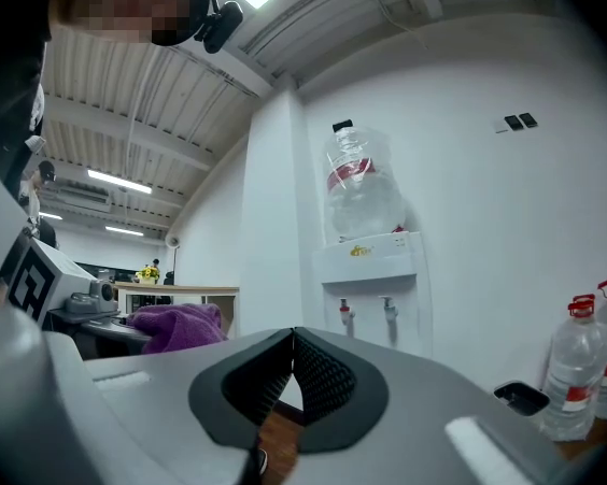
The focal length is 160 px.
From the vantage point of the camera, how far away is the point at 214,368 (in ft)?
0.169

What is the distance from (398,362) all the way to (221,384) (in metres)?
0.075

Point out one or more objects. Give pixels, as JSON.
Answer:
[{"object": "water dispenser", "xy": [368, 286]}]

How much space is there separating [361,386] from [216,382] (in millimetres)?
53

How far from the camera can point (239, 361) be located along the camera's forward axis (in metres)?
0.059

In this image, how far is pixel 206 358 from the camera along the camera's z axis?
0.187ft

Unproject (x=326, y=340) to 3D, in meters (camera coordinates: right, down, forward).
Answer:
(0.014, 0.056, 0.083)

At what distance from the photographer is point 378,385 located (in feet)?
0.147

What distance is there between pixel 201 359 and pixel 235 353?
1.6 centimetres

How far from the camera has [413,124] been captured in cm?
61.4

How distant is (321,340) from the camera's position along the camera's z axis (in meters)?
0.084

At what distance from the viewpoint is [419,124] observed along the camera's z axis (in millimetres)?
597

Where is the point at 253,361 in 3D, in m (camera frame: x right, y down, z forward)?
(-0.023, 0.057, 0.064)

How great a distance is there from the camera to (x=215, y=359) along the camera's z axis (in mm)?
58
